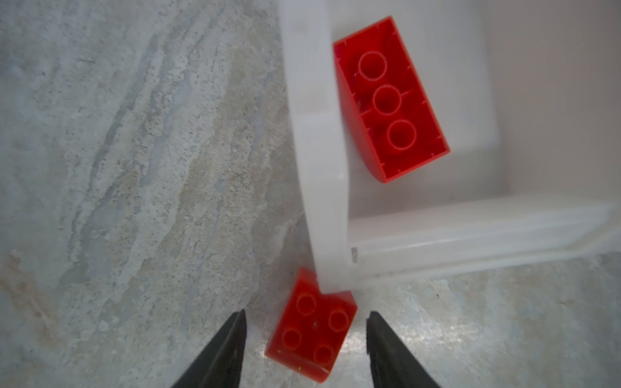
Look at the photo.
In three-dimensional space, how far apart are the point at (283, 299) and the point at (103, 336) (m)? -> 0.107
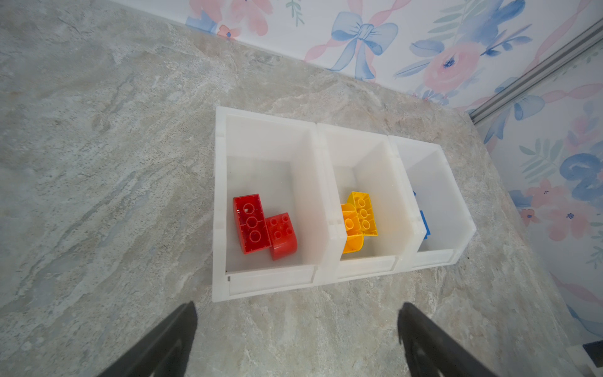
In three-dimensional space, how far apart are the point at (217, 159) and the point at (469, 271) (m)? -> 0.466
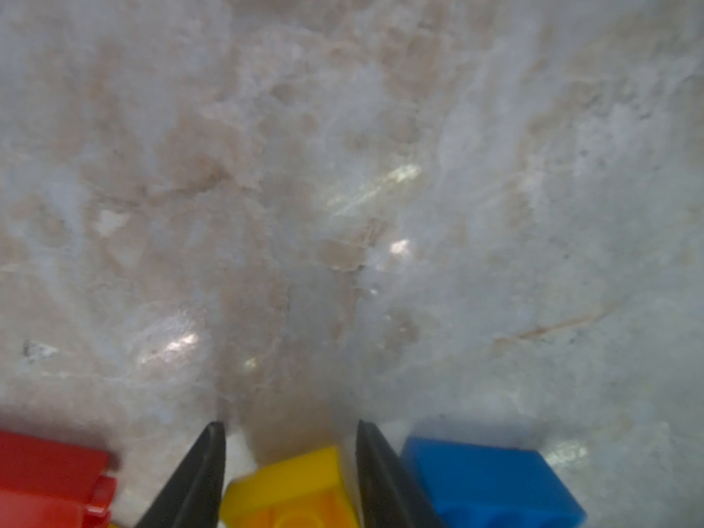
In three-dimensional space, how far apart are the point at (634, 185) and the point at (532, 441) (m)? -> 0.080
